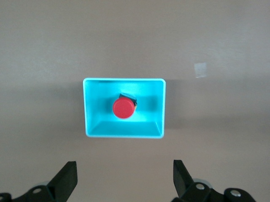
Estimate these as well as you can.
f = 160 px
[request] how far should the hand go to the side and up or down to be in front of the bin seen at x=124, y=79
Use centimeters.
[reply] 1.0 cm left, 9.2 cm up
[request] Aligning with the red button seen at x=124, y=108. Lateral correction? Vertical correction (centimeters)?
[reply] 1.1 cm left, 4.1 cm up
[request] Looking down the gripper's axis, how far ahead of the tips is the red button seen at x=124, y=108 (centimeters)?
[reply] Around 12.8 cm
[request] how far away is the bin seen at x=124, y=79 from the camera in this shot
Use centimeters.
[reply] Around 29.4 cm
